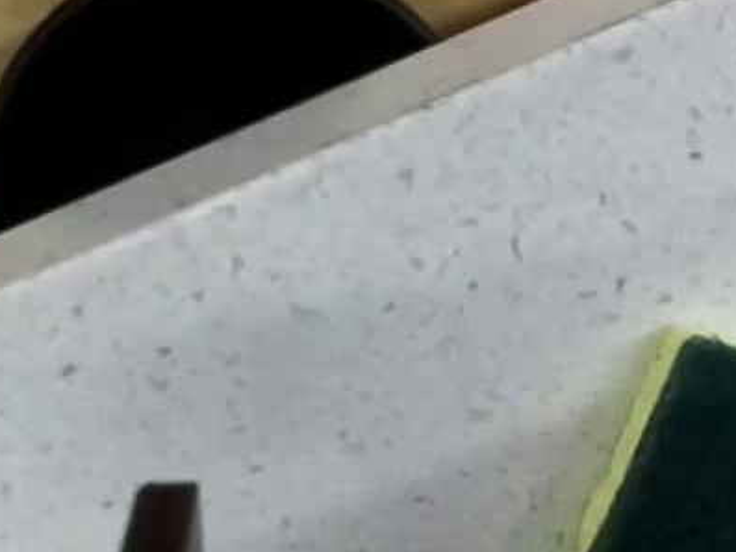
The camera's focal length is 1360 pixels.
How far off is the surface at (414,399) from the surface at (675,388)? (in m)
Around 0.044 m, point to point.

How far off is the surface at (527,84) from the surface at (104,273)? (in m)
Around 0.074 m, point to point.

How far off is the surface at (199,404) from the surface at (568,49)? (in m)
Around 0.084 m, point to point.

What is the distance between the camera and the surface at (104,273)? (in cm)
About 22.0 cm.

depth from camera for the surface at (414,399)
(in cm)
Estimated at 23.6 cm.

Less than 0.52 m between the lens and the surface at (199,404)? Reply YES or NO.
YES.

